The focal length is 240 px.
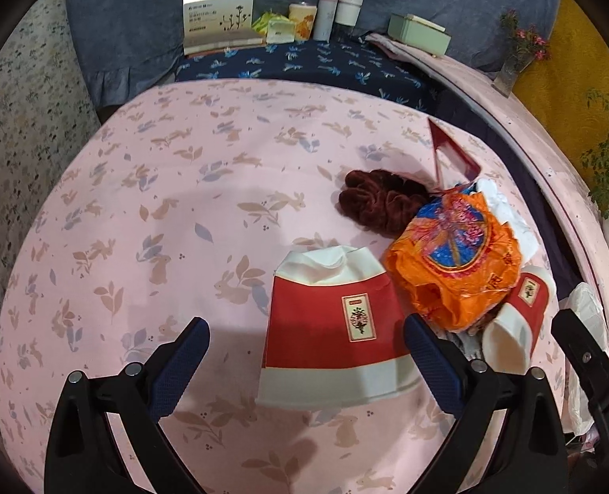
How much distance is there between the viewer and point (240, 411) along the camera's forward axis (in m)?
0.116

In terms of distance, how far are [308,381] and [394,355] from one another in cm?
4.5

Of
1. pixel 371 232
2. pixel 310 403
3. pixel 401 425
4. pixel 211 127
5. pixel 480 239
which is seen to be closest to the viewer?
pixel 310 403

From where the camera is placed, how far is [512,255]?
128 mm

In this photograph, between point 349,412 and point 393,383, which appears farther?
point 349,412

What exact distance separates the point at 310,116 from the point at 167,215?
193 millimetres

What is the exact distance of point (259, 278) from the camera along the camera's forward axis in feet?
0.517

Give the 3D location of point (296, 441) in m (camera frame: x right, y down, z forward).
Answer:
(-0.005, 0.116, 0.111)

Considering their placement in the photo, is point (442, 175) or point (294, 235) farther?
point (442, 175)

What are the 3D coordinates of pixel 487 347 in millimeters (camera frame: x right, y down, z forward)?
(128, 71, 123)

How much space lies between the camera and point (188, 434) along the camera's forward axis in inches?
4.02

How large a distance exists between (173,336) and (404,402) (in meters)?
0.156

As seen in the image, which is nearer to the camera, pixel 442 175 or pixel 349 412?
pixel 349 412

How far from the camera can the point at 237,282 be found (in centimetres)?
15.4

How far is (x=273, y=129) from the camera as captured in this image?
9.30 inches

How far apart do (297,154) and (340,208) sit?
7.2 centimetres

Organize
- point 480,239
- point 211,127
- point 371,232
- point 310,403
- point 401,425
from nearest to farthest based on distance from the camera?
1. point 310,403
2. point 401,425
3. point 480,239
4. point 371,232
5. point 211,127

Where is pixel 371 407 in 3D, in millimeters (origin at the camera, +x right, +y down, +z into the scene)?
(42, 101, 125)

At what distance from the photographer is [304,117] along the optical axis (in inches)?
10.03

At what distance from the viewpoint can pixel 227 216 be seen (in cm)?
17.7

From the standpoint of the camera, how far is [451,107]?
55.6 cm

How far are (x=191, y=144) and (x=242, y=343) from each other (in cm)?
20.4

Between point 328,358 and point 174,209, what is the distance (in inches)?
6.31
